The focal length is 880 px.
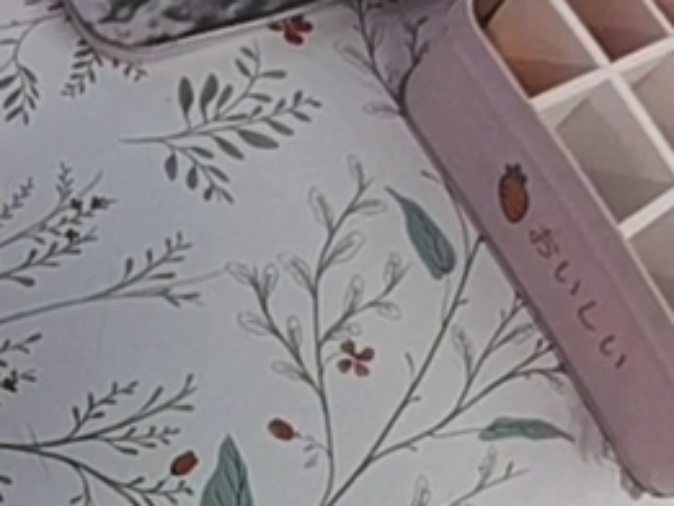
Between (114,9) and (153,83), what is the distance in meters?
0.032

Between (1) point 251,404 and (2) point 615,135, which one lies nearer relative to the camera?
(1) point 251,404

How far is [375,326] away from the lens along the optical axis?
0.277 m

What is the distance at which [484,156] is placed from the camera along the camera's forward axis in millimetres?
283

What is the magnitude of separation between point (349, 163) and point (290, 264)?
43 millimetres

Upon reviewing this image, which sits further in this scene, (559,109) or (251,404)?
(559,109)

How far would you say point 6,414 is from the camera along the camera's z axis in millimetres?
233

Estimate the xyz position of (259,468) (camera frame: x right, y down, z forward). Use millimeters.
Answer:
(-22, 62, 249)

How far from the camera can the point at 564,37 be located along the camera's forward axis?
0.285 m

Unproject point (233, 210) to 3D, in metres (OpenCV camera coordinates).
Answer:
(-0.033, -0.014, 0.277)

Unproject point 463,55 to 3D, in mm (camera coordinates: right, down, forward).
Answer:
(39, -61, 267)

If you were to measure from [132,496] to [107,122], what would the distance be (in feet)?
0.390

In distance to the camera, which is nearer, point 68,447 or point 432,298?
point 68,447

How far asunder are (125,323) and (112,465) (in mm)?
42

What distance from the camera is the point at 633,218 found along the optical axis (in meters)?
0.266

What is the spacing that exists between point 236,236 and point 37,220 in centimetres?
6.2

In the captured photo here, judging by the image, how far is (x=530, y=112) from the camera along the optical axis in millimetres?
255

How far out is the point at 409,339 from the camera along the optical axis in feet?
0.915

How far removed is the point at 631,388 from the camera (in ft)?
0.872

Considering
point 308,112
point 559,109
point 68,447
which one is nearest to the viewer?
point 68,447

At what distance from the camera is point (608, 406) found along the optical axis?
0.278 meters

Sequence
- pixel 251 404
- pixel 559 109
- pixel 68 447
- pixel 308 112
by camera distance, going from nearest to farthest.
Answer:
1. pixel 68 447
2. pixel 251 404
3. pixel 559 109
4. pixel 308 112

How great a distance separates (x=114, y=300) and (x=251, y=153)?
6.8 centimetres
